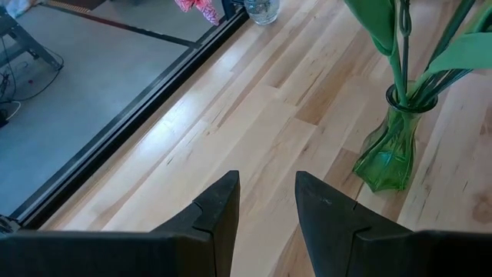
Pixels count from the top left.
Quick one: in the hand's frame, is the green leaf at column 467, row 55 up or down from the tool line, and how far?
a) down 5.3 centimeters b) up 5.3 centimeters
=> b)
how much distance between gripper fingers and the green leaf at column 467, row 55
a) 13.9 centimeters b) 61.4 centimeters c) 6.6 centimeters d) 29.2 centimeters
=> a)
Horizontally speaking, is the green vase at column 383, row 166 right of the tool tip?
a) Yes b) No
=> a)
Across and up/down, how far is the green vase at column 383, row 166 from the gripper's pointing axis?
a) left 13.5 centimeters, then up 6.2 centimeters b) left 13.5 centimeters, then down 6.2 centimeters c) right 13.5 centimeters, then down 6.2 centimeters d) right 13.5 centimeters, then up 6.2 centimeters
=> c)
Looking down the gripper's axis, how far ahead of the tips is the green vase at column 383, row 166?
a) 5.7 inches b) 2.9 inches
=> a)
